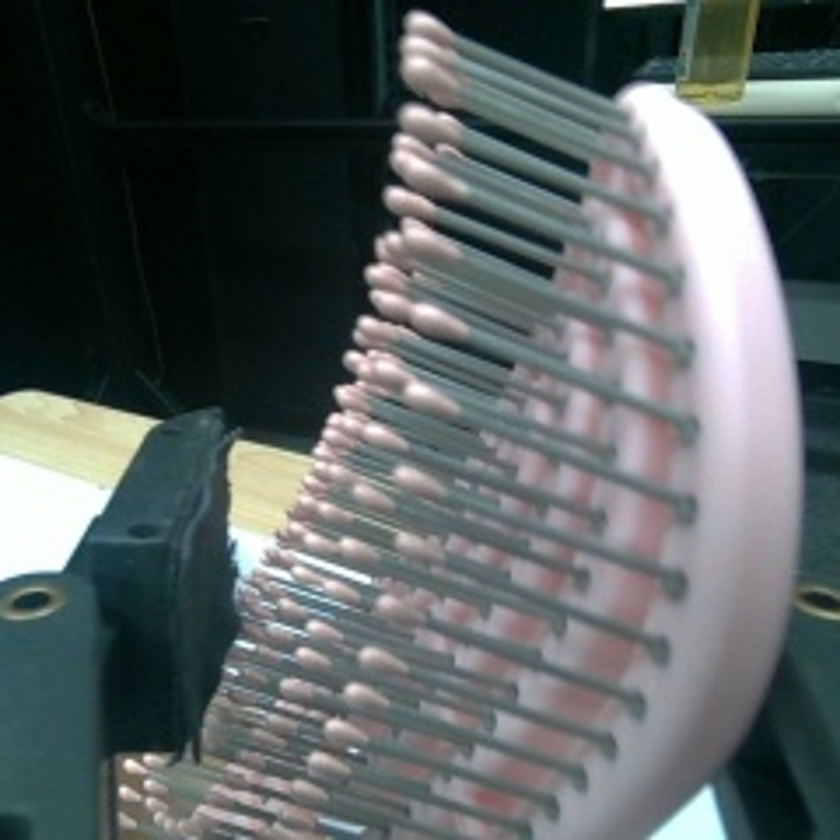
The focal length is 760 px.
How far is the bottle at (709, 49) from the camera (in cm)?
88.7
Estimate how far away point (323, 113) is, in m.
1.318
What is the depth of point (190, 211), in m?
1.294
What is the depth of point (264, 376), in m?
1.492
